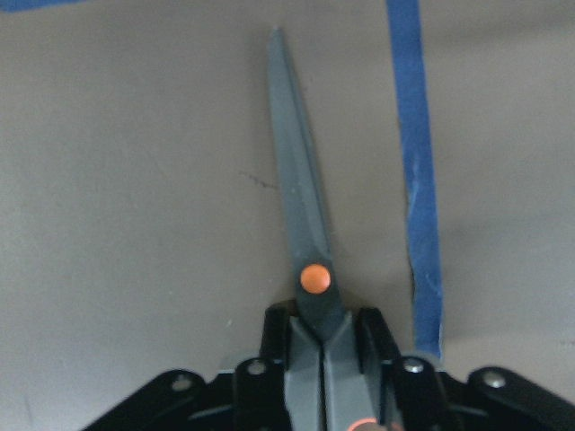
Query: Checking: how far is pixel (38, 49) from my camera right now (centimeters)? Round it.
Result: About 13 cm.
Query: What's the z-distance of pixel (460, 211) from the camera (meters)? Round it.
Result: About 0.14 m.
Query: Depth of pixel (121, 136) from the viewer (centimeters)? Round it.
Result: About 14 cm.
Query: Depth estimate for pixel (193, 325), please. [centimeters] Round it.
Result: About 15 cm.
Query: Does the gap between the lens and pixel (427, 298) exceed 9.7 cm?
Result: Yes.
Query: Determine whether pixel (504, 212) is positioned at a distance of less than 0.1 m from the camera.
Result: No.
